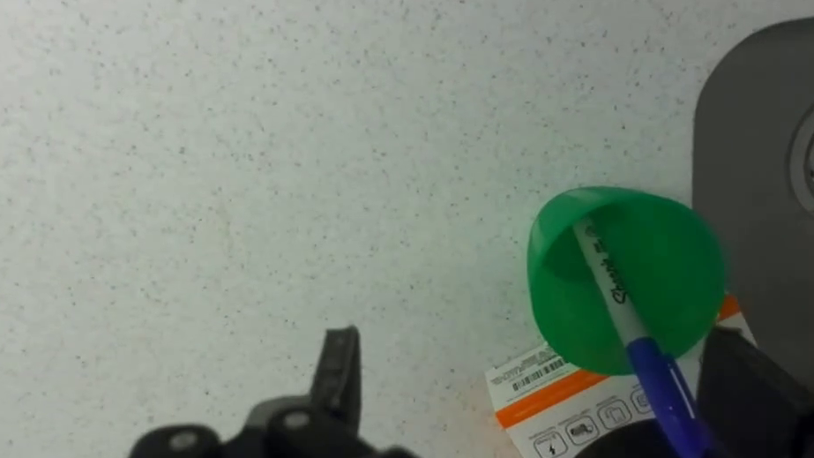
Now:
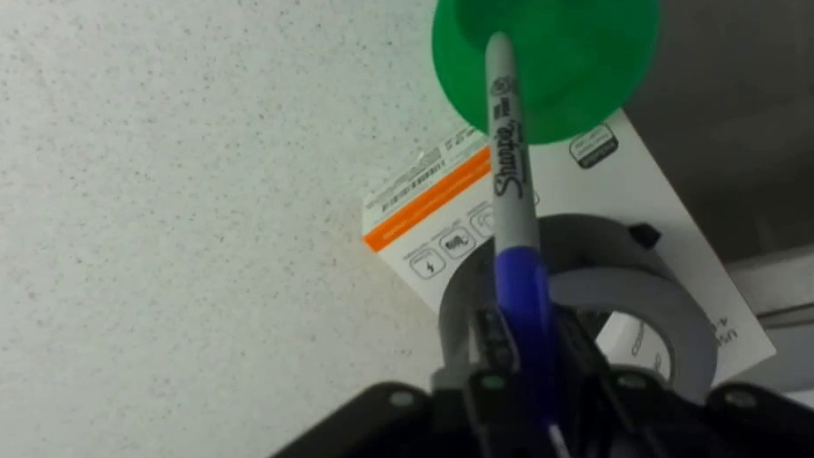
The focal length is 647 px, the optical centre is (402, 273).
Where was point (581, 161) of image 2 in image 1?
hidden
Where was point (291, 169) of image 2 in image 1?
[426, 337]
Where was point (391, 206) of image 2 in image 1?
[523, 386]
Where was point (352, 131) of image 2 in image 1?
[489, 311]
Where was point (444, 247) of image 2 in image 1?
[568, 433]
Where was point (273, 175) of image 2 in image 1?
[409, 339]
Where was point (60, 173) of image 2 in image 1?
[216, 311]
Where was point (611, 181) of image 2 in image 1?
hidden
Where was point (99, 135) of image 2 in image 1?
[262, 283]
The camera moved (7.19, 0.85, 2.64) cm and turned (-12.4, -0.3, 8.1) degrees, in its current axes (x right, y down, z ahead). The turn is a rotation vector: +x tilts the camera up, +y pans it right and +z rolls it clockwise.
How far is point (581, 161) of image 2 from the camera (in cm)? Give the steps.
In image 1: hidden, so can't triangulate
Depth by eye ≈ 29.2 cm
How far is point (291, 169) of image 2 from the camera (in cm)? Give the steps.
In image 1: (426, 337)
Lens distortion: small
With the camera's turn undone = (426, 337) rotated by (12.4, 0.3, -8.1) degrees = (428, 193)
Parallax in x = 428 - 291 = 137 px
Pixels from centre = 428 - 402 = 26 px
Depth = (focal length × move right - pixels from centre × move ahead) / parallax = (647 × 7.19 - 26 × 2.64) / 137 = (4651.93 - 68.64) / 137 = 4583.29 / 137 = 33.5 cm
